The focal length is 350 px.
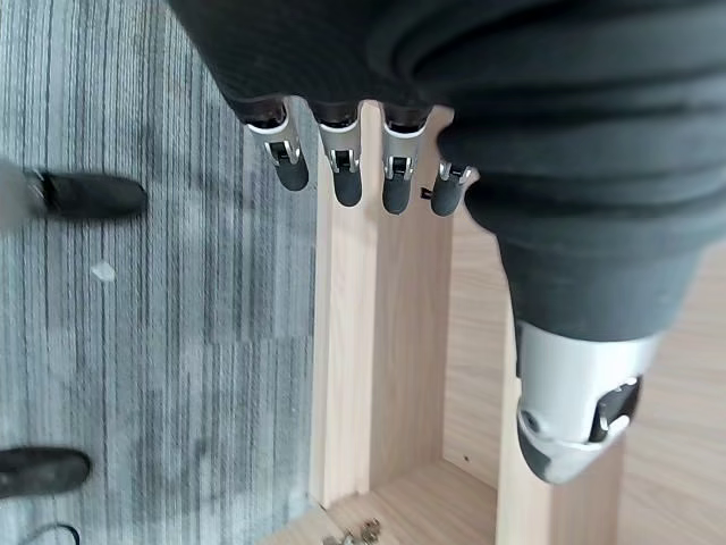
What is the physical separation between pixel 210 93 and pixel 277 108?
0.567 metres

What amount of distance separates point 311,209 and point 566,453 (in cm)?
65.8

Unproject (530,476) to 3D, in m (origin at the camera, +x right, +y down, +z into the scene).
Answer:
(0.168, 0.196, 0.380)

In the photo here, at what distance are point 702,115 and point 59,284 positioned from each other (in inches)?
24.66

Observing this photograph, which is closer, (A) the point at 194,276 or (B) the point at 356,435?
(A) the point at 194,276

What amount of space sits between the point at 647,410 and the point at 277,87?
0.683 m

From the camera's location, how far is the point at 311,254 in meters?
0.688

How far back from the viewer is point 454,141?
6.1 cm

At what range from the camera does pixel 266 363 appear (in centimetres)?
64.8

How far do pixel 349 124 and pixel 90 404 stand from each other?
574 millimetres

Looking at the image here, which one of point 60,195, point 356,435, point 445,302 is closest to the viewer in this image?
point 60,195

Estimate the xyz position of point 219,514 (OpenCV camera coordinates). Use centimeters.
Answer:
(-26.5, 38.3, 61.2)

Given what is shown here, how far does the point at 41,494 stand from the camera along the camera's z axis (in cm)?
46.5

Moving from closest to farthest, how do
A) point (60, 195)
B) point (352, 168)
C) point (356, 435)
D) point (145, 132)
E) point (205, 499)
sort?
1. point (352, 168)
2. point (60, 195)
3. point (145, 132)
4. point (205, 499)
5. point (356, 435)

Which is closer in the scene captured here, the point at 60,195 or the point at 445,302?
the point at 60,195

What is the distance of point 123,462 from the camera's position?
0.523 m

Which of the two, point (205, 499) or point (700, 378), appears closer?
point (700, 378)

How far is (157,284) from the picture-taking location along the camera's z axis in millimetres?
538

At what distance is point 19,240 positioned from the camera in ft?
1.460

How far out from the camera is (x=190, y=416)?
0.576 m

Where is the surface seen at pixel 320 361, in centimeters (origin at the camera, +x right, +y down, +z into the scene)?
(-10.0, 13.1, 67.5)

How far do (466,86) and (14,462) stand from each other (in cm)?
67.0

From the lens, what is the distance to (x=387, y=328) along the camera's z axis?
725 mm
